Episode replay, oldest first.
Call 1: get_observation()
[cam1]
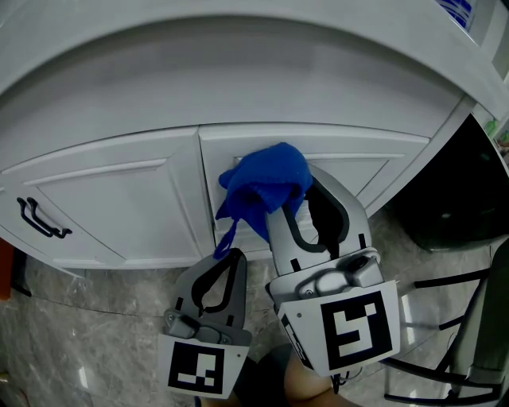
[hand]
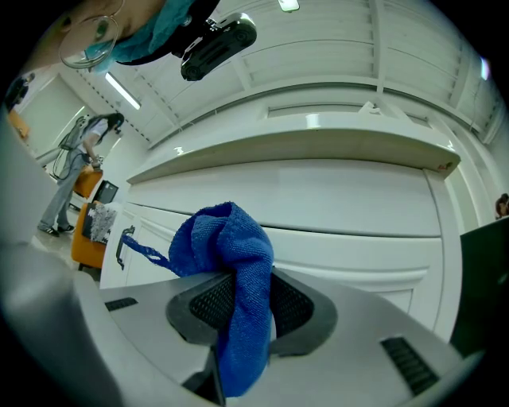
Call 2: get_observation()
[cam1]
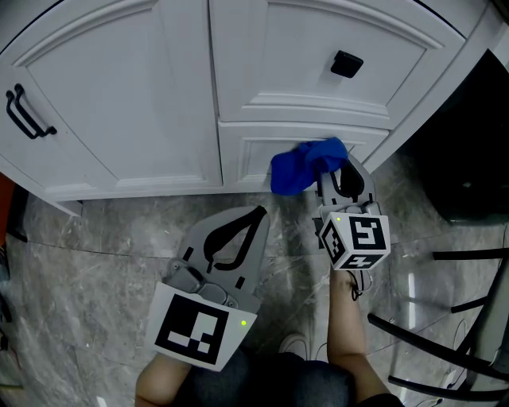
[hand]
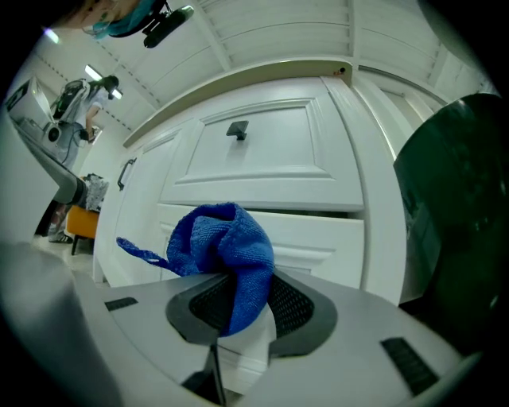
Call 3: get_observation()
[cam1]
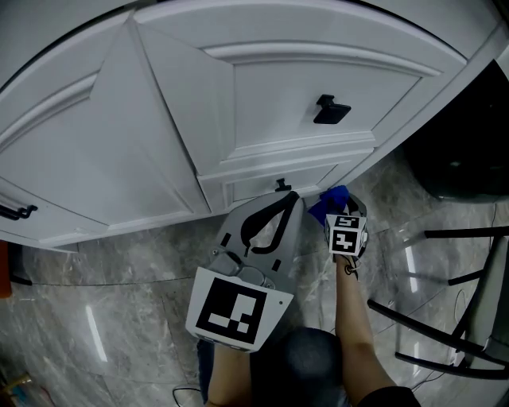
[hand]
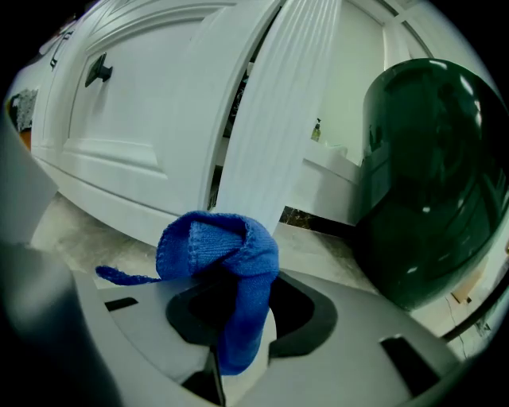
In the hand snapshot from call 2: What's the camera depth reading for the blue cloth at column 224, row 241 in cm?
around 8.5 centimetres
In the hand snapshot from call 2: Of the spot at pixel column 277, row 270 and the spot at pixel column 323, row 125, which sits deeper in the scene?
the spot at pixel column 323, row 125
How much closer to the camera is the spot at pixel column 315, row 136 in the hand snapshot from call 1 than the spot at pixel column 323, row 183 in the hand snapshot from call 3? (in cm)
44.8 centimetres
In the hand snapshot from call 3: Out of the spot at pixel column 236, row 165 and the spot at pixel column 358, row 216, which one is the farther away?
the spot at pixel column 358, row 216
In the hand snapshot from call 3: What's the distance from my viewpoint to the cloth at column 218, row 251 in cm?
around 7.9 centimetres
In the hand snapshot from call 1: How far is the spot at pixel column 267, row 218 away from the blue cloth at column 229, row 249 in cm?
around 6.0 centimetres
